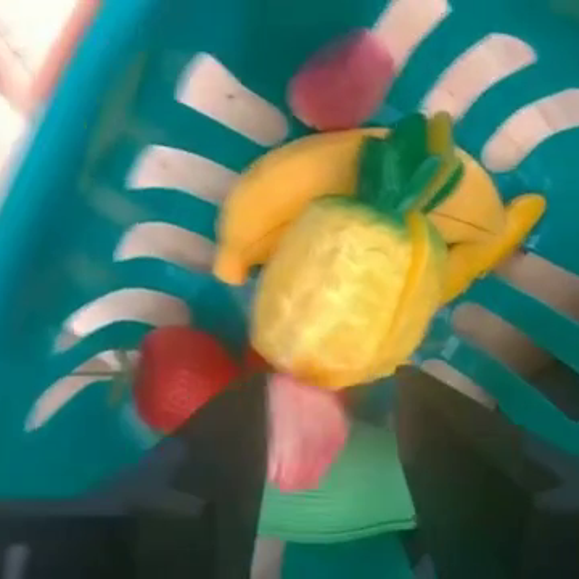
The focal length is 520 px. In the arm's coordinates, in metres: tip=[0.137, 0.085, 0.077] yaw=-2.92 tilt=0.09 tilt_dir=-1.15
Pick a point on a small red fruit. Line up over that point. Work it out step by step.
Small red fruit: pixel (187, 370)
Where the gripper would land: (332, 344)
Gap right in the picture ~ -0.046 m
Gap up in the picture ~ -0.027 m
Picture right, in the arm's axes = (cos(yaw), sin(yaw)) = (cos(-2.92), sin(-2.92)) = (-0.976, -0.220)
Picture up, in the arm's axes = (-sin(yaw), cos(yaw)) = (0.220, -0.976)
Move = gap right * picture right + gap up * picture up = -0.046 * (-0.976, -0.220) + (-0.027) * (0.220, -0.976) = (0.039, 0.036) m
New position = tip + move = (0.137, 0.085) + (0.039, 0.036) = (0.176, 0.121) m
Distance to move = sqrt(0.039**2 + 0.036**2) = 0.053 m
Lined up before moving (within 0.02 m)? 0.053 >= 0.02, so no
